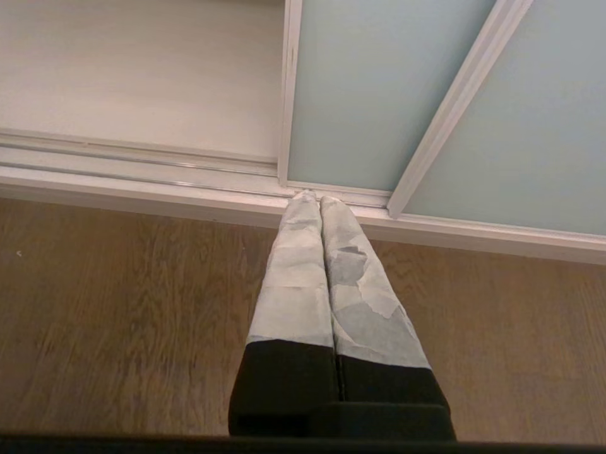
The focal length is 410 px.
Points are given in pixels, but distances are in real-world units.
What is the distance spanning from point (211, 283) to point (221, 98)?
363 millimetres

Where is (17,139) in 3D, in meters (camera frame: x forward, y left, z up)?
(0.720, 0.528, 0.163)

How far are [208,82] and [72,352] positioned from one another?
0.558m

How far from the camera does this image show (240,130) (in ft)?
2.522

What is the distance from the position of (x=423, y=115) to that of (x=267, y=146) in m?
0.304

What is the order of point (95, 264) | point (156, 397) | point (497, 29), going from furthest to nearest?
1. point (95, 264)
2. point (156, 397)
3. point (497, 29)

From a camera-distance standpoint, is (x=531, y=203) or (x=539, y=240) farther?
(x=539, y=240)

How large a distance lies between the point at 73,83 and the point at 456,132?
71.5 cm

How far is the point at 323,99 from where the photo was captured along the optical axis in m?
0.542

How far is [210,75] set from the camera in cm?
82.0

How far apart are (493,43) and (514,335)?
20.64 inches

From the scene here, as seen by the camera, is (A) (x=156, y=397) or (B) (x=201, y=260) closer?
(A) (x=156, y=397)

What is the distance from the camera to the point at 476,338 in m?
0.722

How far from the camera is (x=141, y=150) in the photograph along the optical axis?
2.423 ft

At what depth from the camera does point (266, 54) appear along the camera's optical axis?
857 mm

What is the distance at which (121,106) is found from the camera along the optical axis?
767 millimetres

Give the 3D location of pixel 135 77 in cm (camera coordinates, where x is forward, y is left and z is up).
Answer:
(80.0, 33.8, 30.0)

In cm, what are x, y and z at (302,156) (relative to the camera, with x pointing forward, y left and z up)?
(65.2, 0.2, 11.3)

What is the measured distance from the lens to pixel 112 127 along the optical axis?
746 mm

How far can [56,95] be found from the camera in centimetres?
76.4

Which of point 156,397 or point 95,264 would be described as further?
point 95,264

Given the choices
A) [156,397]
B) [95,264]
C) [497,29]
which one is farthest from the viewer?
[95,264]

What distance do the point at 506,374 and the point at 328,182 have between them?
44.1cm
